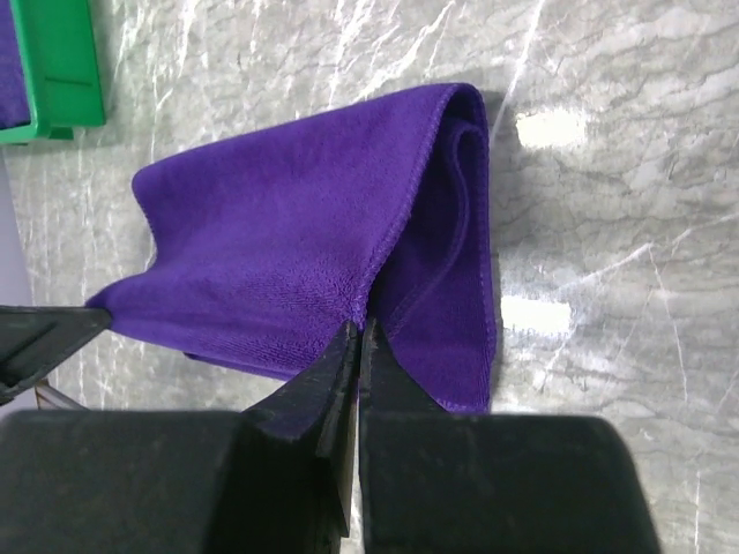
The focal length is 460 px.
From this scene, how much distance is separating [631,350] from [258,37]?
11.26 inches

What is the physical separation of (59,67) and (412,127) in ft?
1.152

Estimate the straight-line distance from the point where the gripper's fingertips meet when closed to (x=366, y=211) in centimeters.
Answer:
11.0

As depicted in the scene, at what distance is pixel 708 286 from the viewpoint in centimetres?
18.0

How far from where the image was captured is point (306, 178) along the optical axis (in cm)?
28.2

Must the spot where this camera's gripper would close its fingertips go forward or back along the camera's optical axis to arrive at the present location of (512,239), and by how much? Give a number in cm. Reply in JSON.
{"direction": "forward", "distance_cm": 7.4}

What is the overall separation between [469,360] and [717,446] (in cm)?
11.1

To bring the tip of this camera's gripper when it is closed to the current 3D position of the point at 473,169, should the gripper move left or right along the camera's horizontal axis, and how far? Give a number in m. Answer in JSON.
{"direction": "right", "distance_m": 0.051}

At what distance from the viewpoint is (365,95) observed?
257 mm

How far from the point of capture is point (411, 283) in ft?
0.664

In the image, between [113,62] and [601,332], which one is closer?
[601,332]

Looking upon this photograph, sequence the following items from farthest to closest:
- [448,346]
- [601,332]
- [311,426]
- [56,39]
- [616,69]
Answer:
[56,39]
[448,346]
[601,332]
[616,69]
[311,426]

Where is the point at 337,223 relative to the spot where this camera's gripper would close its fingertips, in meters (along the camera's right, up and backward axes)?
(-0.018, 0.047, -0.108)

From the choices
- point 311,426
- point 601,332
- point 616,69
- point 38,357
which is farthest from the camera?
point 38,357

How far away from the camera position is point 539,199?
21.2 cm

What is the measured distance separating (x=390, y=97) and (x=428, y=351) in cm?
13.6

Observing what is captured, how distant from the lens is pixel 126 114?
40.7 centimetres

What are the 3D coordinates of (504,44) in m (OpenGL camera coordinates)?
(0.058, 0.106, -0.208)

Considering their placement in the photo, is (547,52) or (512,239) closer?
(547,52)

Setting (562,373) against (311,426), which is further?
(562,373)

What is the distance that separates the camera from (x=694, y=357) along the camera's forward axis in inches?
7.39

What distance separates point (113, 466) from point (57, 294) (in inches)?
27.09

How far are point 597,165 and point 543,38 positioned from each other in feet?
0.200

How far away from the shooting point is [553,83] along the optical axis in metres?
0.199

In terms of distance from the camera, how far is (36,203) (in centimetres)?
56.9

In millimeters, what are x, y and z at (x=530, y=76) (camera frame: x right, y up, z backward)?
(69, 90, -204)

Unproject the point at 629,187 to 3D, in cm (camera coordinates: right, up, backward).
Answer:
(10.6, 3.7, -19.0)
